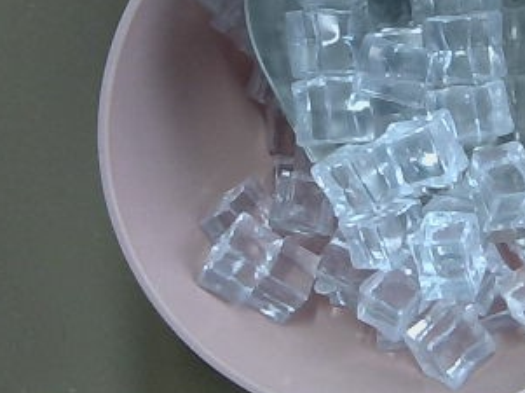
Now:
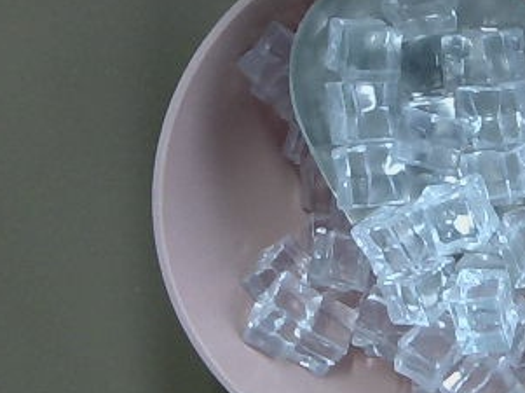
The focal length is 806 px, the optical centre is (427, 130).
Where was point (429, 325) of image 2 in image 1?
[392, 270]
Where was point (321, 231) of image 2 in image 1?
[286, 174]
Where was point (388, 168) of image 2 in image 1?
[351, 104]
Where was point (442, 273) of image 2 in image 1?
[407, 216]
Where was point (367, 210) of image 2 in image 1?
[328, 147]
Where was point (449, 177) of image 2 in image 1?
[416, 115]
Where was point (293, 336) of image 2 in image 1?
[252, 281]
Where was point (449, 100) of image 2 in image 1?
[417, 31]
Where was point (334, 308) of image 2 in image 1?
[296, 253]
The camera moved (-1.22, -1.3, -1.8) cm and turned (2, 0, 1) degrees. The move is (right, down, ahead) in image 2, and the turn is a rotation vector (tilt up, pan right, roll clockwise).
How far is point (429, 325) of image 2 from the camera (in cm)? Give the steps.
Same point in image 1: (392, 270)
Lens distortion: small
Corrected for the turn = (392, 270) rotated by (-2, 0, -1) degrees = (394, 300)
Shift in x = 394 - 429 = -35 px
Pixels from centre = 394 - 427 = -33 px
Depth = (focal length · move right - pixels from centre · move ahead) / shift = (806 · (-1.22) - (-33) · (-1.8)) / (-35) = (-983.32 - 59.4) / (-35) = -1042.72 / (-35) = 29.8 cm
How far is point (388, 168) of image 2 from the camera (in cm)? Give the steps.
Same point in image 1: (351, 104)
Lens distortion: small
Corrected for the turn = (351, 104) rotated by (-2, 0, -1) degrees = (351, 133)
Shift in x = 351 - 388 = -37 px
Pixels from centre = 351 - 427 = -76 px
Depth = (focal length · move right - pixels from centre · move ahead) / shift = (806 · (-1.22) - (-76) · (-1.8)) / (-37) = (-983.32 - 136.8) / (-37) = -1120.12 / (-37) = 30.3 cm
